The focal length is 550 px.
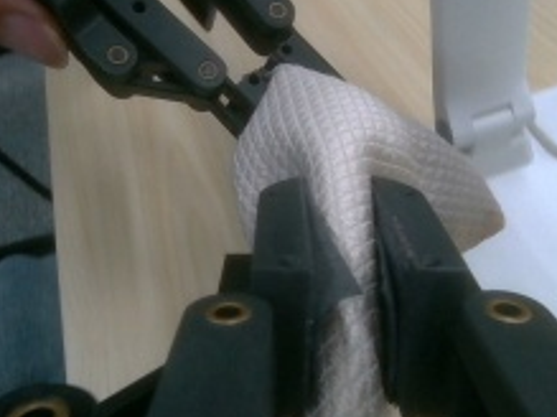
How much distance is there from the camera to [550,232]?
22.0cm

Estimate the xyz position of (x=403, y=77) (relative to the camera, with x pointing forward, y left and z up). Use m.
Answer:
(0.309, -0.071, 0.074)

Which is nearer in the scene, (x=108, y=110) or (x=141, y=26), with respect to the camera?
(x=141, y=26)

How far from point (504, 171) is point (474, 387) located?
0.633 feet

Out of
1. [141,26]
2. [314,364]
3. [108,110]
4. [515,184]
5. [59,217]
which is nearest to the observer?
[314,364]

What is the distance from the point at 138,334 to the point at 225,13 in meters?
0.135

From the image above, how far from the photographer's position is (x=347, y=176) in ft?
0.304

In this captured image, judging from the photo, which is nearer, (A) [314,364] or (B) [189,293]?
(A) [314,364]

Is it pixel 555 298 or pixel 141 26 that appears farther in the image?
pixel 555 298

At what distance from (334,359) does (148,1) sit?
10.6 cm

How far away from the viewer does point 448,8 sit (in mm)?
193

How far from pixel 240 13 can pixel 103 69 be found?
0.143 feet

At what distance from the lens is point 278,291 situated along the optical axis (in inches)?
2.84

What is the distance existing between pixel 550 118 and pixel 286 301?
22.2cm

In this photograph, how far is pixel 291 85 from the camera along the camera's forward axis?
0.350ft

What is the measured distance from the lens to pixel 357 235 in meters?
0.085

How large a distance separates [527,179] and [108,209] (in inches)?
7.67

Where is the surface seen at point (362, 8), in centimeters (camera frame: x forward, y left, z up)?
(35.5, -5.5, 13.0)

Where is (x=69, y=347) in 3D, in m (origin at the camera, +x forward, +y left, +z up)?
(0.230, 0.086, -0.057)

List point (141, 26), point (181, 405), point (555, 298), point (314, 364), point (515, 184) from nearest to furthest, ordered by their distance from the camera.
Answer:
point (181, 405), point (314, 364), point (141, 26), point (555, 298), point (515, 184)

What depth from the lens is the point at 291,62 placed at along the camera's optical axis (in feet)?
0.521

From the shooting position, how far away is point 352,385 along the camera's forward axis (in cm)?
7.7

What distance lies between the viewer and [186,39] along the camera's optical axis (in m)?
0.143
